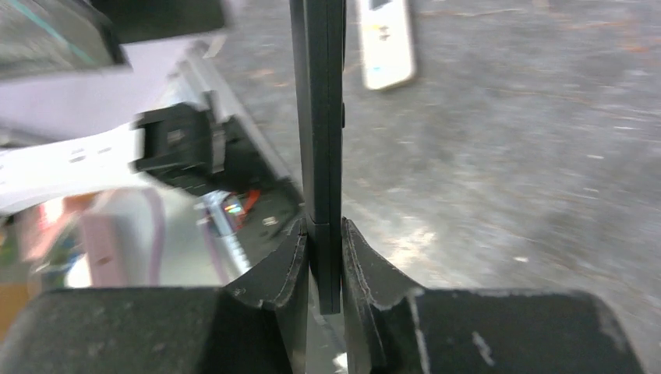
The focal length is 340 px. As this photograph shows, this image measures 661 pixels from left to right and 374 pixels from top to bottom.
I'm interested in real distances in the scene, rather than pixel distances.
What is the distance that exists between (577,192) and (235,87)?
45.6cm

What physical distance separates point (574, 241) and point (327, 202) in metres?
0.243

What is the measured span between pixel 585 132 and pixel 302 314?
0.285m

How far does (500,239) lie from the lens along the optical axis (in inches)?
11.17

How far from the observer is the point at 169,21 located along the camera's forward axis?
15.6 centimetres

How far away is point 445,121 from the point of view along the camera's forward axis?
0.329m

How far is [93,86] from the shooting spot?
56.6cm

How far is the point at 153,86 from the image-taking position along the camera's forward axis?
0.625 meters

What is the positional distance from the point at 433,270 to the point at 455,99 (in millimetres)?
166

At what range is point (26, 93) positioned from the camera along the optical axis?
51.9 centimetres

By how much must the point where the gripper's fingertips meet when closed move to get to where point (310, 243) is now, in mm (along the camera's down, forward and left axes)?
(2, -31, 5)

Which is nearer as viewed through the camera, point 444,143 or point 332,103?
point 332,103

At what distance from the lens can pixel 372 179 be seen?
1.183ft

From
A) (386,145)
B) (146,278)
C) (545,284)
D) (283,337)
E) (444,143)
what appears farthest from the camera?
(146,278)

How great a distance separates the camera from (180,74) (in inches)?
24.12

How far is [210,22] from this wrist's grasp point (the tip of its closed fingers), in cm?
10.7

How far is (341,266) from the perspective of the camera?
11.9 centimetres

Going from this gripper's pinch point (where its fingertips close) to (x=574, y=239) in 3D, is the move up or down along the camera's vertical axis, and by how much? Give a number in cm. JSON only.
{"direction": "down", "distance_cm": 2.3}

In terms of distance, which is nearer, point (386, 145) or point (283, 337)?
point (283, 337)

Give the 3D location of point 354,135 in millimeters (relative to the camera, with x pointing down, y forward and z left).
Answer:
(-59, 383, -29)

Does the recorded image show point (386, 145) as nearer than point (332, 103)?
No

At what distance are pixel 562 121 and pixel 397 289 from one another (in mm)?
277

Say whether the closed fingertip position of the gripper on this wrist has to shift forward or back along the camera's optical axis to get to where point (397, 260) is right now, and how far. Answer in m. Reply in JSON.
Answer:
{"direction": "forward", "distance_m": 0.180}

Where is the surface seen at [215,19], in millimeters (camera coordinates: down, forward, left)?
(-76, 152, 51)

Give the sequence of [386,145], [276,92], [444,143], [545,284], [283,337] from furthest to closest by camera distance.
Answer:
[276,92] > [386,145] > [444,143] > [545,284] > [283,337]

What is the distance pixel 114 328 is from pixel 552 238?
306 mm

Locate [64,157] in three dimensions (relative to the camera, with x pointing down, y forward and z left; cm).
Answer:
(-3.1, 34.2, 27.1)
